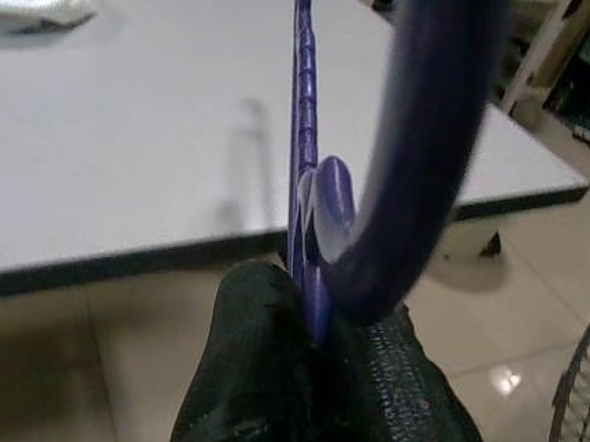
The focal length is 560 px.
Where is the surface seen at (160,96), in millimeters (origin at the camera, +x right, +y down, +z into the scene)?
(-79, -73, 328)

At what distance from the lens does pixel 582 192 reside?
36.3cm

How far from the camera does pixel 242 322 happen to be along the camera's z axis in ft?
0.235

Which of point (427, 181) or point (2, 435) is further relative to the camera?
point (2, 435)

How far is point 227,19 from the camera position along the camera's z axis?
438mm

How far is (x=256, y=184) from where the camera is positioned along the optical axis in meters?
0.281

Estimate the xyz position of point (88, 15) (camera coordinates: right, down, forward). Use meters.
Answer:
(-0.145, -0.143, 0.391)

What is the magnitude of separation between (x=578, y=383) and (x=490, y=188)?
0.158 metres

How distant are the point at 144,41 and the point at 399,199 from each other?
0.360m

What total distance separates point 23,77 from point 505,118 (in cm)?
31.8

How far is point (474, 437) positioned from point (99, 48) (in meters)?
0.355

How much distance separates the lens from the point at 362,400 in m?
0.062

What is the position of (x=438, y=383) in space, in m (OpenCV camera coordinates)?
(0.017, 0.019, 0.065)

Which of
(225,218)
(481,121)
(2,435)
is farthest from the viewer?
(2,435)

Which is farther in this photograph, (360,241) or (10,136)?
(10,136)

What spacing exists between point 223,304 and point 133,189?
0.633 feet

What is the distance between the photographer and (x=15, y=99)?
0.962 feet

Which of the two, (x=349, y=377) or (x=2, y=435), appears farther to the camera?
(x=2, y=435)

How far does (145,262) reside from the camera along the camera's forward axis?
0.236m

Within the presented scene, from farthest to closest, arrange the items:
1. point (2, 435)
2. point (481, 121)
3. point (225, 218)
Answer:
point (2, 435), point (225, 218), point (481, 121)

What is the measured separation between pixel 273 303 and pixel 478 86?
0.039 m

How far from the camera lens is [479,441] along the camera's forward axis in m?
0.062

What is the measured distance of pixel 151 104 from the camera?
31.9 cm
